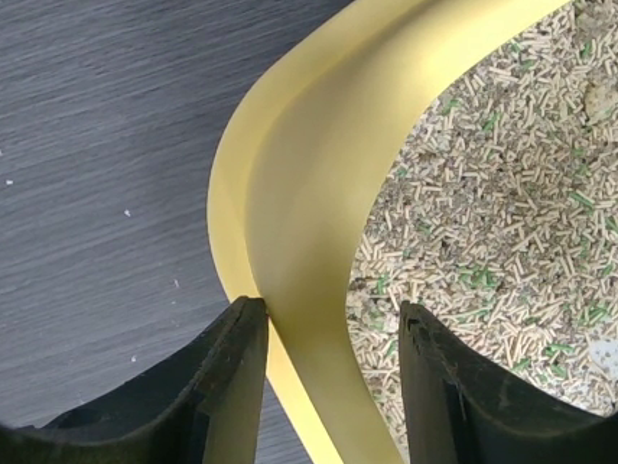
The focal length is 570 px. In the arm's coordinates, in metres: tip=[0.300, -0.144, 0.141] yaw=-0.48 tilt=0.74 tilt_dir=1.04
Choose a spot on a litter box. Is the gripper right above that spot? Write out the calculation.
Litter box: at (312, 139)
Spot straight below the gripper: (332, 312)
Gap right in the picture ≈ -0.005 m
Gap up in the picture ≈ 0.044 m
Picture right, in the arm's axes = (cos(yaw), sin(yaw)) = (cos(-0.48), sin(-0.48)) = (0.887, -0.462)
Picture up, in the arm's axes = (-sin(yaw), cos(yaw)) = (0.462, 0.887)
Move = gap right × picture right + gap up × picture up = -0.005 × (0.887, -0.462) + 0.044 × (0.462, 0.887) = (0.016, 0.041) m
Goal = tip + move = (0.300, -0.144) + (0.016, 0.041) = (0.316, -0.103) m
Distance to move = √(0.016² + 0.041²) = 0.044 m
Lined up (within 0.02 m)? 0.044 ≥ 0.02, so no
